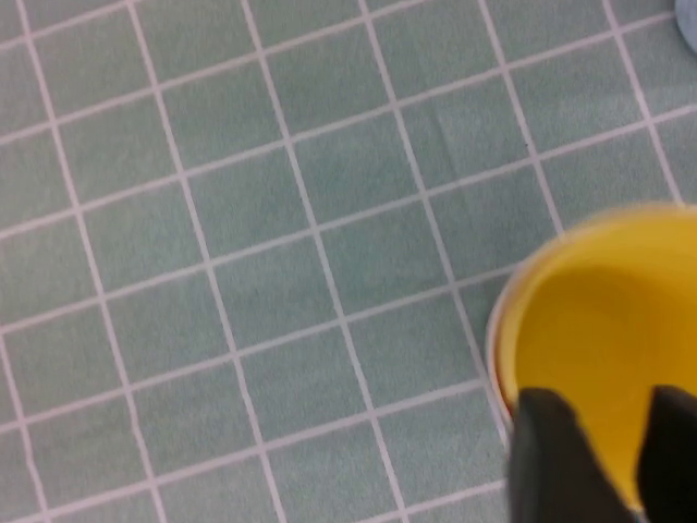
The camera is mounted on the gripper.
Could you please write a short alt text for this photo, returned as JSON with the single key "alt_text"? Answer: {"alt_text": "A round yellow container on a green surface with a white grid pattern, with dark gripper tips at the lower right."}
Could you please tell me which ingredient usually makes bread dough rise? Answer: Yeast
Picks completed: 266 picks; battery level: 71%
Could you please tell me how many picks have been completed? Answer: So far, 266 picks have been completed.
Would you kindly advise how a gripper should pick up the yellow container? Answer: Grip it gently by the rim or side and keep it level in case there is something inside.
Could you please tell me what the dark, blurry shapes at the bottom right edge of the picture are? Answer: The gripper's finger tips
Report the depth value at the yellow cup near (610, 316). Answer: around 25.2 centimeters
